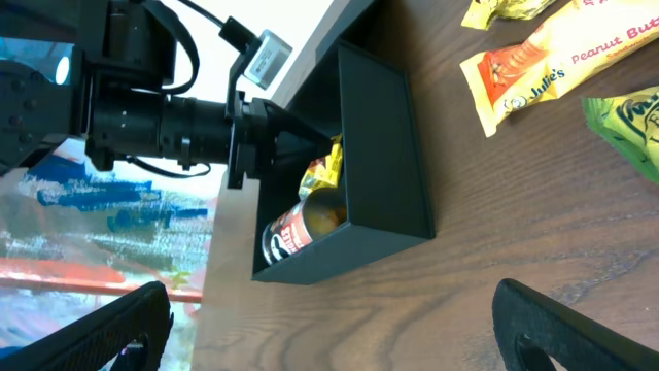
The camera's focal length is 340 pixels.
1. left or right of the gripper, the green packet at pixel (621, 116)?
right
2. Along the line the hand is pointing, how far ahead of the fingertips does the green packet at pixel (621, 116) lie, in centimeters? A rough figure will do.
7cm
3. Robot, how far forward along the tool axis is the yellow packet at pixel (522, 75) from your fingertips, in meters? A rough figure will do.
0.14m
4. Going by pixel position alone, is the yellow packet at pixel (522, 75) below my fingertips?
no
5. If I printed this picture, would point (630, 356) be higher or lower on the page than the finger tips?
lower
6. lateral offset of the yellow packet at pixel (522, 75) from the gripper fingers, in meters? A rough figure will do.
right by 0.12m
